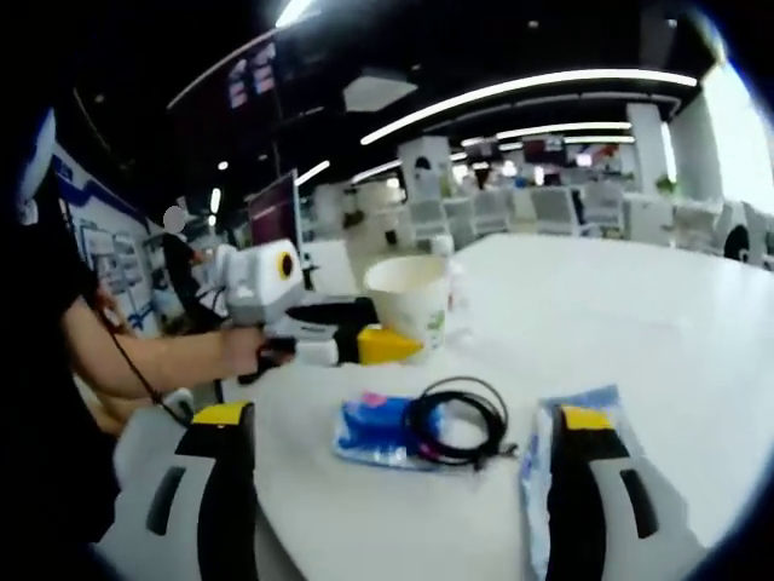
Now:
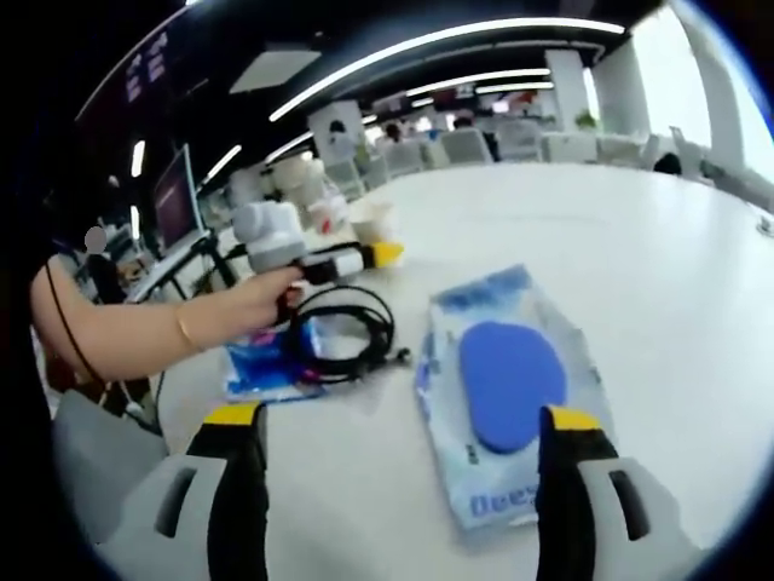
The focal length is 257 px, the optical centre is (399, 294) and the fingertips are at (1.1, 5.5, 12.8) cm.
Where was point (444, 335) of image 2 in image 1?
[547, 437]
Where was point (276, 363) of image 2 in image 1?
[391, 432]
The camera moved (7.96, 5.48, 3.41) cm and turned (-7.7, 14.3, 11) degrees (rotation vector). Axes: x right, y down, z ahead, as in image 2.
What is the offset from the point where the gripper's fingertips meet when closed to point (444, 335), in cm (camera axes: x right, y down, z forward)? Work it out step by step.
Same point in image 1: (547, 437)
Lens distortion: too large to triangulate
Depth ~ 21.9 cm
Right of the camera = (x - centre x) * depth / focal length = (444 - 399) * 21.9 / 257 = 3.8 cm
Down from the camera = (y - centre y) * depth / focal length = (335 - 294) * 21.9 / 257 = 3.5 cm
Offset = (right, down, depth) - fingertips = (3.8, 3.5, 21.9) - (1.1, 5.5, 12.8) = (2.7, -2.0, 9.1) cm
Between the fingers? no
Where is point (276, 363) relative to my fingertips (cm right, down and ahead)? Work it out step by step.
Same point in image 1: (391, 432)
Lens distortion: too large to triangulate
Depth ~ 23.9 cm
Right of the camera ~ -12.8 cm
Down from the camera ~ 7.2 cm
Offset = (right, down, depth) - fingertips = (-12.8, 7.2, 23.9) - (1.1, 5.5, 12.8) = (-13.9, 1.7, 11.1) cm
Between the fingers? no
